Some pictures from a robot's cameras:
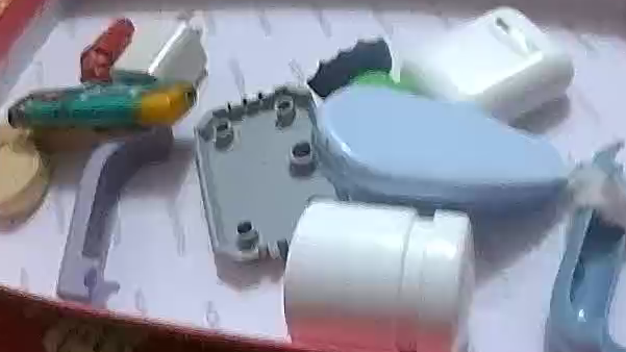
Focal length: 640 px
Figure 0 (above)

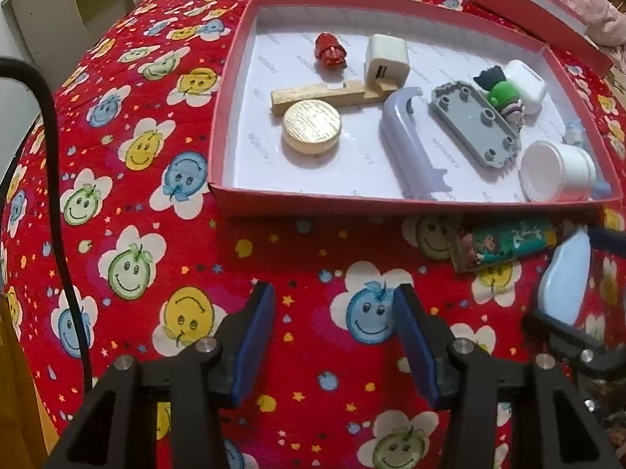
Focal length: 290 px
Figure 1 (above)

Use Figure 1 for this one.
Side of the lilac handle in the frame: right.
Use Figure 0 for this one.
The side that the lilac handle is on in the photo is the left.
